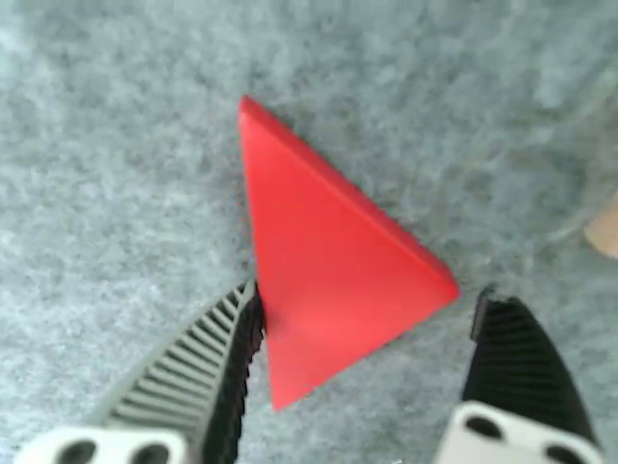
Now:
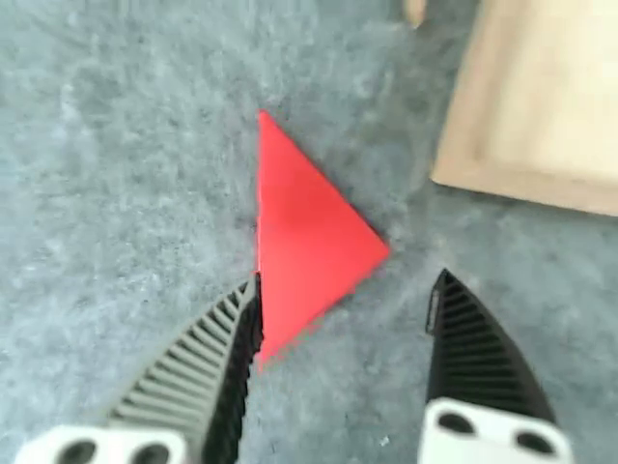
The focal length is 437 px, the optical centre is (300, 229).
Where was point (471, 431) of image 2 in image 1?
on the gripper
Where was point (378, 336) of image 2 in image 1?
[423, 383]
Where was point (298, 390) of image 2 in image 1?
[315, 416]
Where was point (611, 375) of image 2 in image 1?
out of view
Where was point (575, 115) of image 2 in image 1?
out of view
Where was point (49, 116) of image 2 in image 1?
out of view
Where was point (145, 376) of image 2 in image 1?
on the gripper
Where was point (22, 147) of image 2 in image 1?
out of view
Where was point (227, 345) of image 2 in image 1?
on the gripper
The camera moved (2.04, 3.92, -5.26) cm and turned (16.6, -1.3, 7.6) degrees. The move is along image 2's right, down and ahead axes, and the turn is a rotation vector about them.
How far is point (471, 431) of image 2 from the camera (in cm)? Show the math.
In image 1: it moves with the camera, so can't triangulate
Depth: about 7.3 cm
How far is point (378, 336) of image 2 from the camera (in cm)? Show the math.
In image 1: (423, 383)
Lens distortion: small
Without the rotation = (423, 383) rotated by (-16.6, 1.3, -7.6) degrees = (486, 525)
Disparity in y = 525 - 336 = 189 px
Pixels from centre = 525 - 229 = 296 px
Depth = (focal length * move down - pixels from centre * move ahead) / disparity = (437 * 3.92 - 296 * (-5.26)) / 189 = (1713.04 - (-1556.96)) / 189 = 3270 / 189 = 17.3 cm
